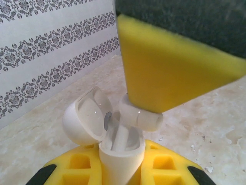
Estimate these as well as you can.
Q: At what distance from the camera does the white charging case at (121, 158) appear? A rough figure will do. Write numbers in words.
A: six centimetres
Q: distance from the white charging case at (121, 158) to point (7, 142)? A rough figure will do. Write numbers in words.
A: fifty-four centimetres
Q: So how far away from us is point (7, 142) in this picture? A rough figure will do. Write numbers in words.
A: forty-six centimetres
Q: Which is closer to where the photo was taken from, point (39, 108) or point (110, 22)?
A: point (39, 108)
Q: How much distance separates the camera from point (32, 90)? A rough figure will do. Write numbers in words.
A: fifty-eight centimetres
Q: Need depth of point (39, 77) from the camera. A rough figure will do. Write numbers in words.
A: fifty-nine centimetres
